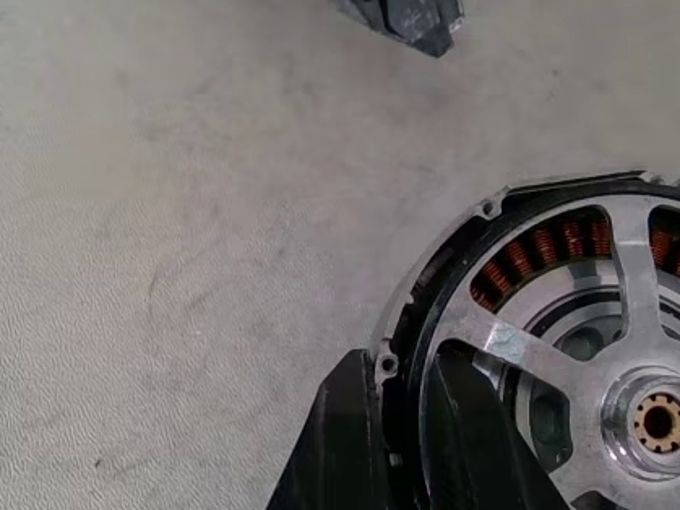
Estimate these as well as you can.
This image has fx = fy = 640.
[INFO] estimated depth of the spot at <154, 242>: 176 mm
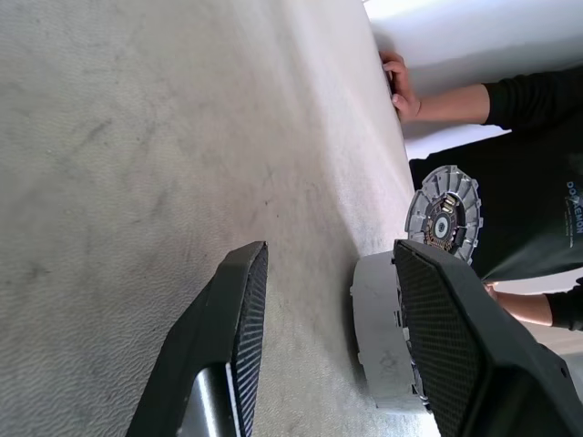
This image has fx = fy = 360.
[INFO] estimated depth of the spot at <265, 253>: 122 mm
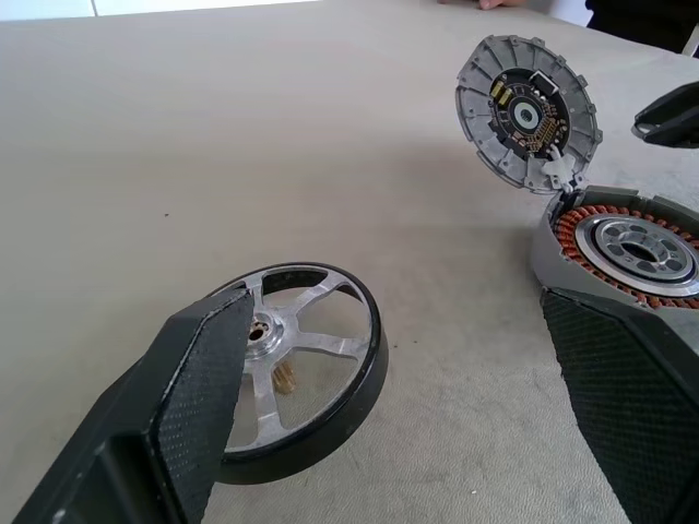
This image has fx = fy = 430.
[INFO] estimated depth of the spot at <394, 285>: 190 mm
